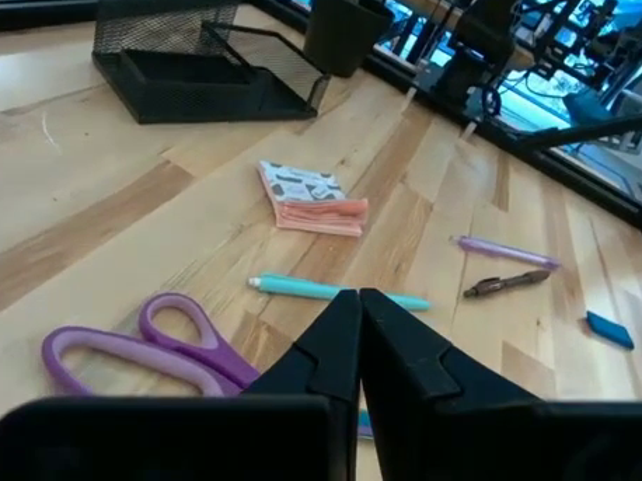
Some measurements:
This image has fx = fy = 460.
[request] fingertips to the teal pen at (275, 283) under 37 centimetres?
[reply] Yes
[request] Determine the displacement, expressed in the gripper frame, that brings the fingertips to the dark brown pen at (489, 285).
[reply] Right by 13.5 centimetres; down by 12.0 centimetres; forward by 25.5 centimetres
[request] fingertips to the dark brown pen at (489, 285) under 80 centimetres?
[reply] Yes
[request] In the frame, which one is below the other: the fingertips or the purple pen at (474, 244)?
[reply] The fingertips
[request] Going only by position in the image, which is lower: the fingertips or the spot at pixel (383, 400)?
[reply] The spot at pixel (383, 400)
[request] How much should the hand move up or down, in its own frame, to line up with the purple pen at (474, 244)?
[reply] Down by 10.5 centimetres
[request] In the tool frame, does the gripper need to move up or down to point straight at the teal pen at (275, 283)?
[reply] Down
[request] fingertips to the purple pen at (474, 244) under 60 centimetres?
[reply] Yes
